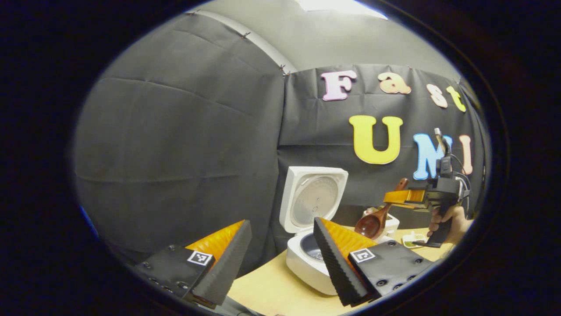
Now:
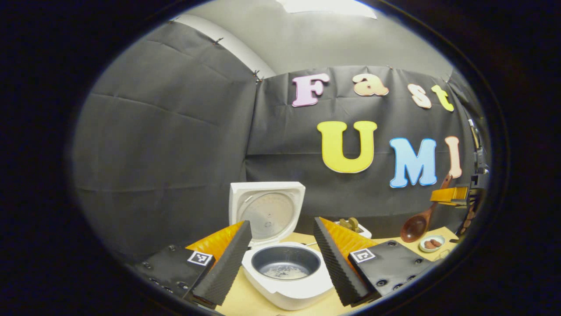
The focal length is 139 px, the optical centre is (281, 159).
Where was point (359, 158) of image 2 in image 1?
[387, 150]
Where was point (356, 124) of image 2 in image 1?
[384, 119]
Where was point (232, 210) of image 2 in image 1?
[290, 192]
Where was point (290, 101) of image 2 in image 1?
[321, 95]
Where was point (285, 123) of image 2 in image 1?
[316, 115]
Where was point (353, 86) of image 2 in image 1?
[379, 83]
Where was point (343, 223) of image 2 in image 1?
[373, 211]
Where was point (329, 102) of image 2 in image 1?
[358, 97]
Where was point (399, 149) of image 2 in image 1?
[421, 143]
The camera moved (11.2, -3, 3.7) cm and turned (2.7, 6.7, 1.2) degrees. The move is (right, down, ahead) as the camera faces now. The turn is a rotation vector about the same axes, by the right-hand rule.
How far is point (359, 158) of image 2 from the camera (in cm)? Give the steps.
In image 1: (387, 150)
Lens distortion: too large to triangulate
Depth by eye ≈ 68.1 cm
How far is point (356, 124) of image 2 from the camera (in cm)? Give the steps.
In image 1: (384, 119)
Lens distortion: too large to triangulate
Depth by eye ≈ 70.4 cm
